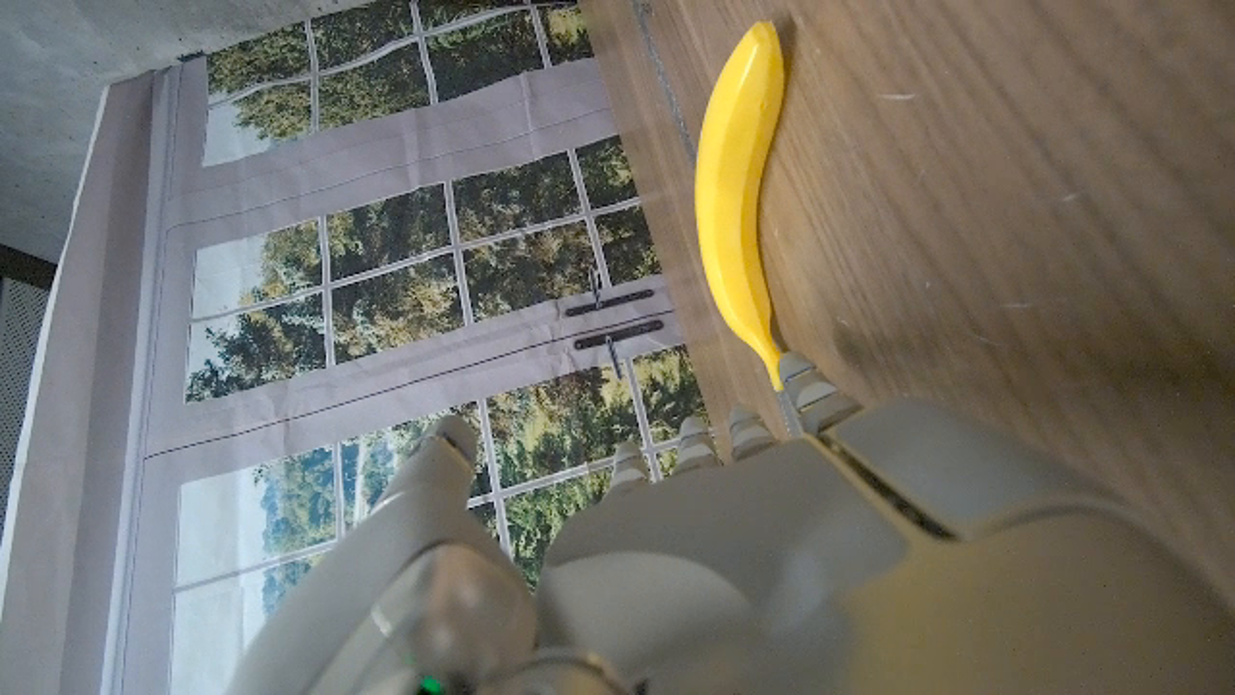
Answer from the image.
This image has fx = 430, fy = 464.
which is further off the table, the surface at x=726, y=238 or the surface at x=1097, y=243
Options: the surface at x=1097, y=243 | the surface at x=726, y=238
the surface at x=726, y=238
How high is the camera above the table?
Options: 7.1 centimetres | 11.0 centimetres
11.0 centimetres
